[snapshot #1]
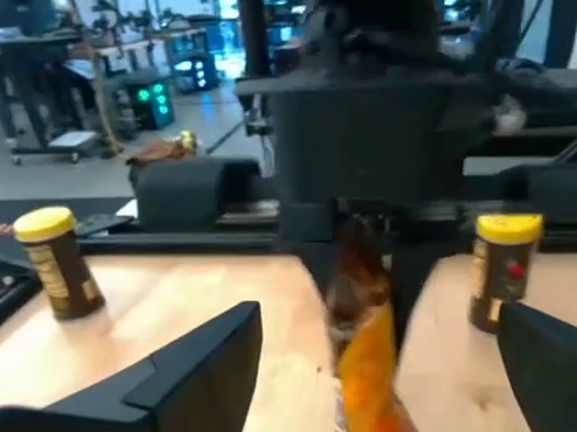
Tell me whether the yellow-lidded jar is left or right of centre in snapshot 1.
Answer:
left
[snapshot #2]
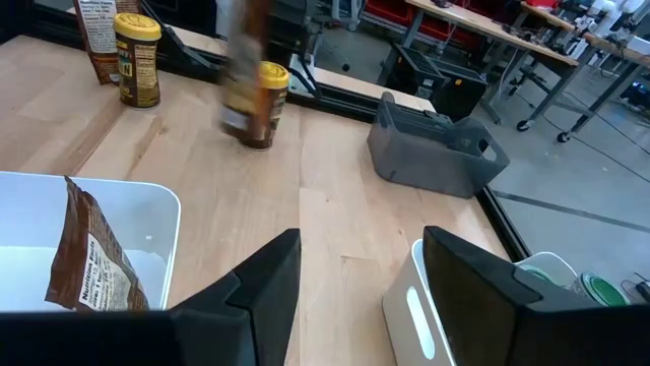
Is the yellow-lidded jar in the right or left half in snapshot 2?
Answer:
left
